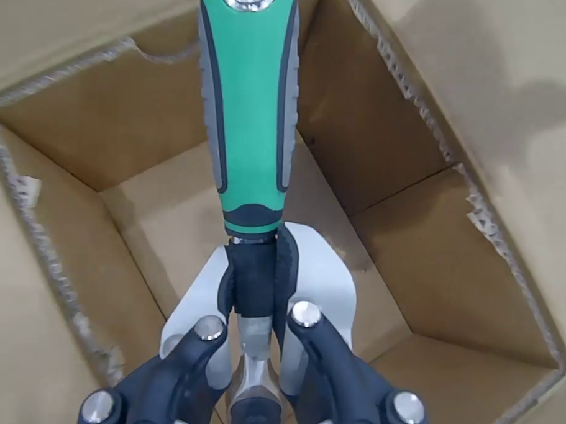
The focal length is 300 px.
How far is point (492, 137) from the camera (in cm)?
16.9
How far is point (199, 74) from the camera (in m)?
0.22
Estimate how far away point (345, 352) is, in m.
0.08
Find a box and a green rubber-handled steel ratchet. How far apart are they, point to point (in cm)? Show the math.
Box: pixel (484, 151), depth: about 17.0 cm
Green rubber-handled steel ratchet: pixel (247, 32), depth: about 7.7 cm
Difference across the image: about 13.2 cm
Depth difference = 17.0 - 7.7 = 9.3 cm
Total distance = sqrt(difference across the image^2 + depth difference^2) = sqrt(13.2^2 + 9.3^2) = 16.1 cm
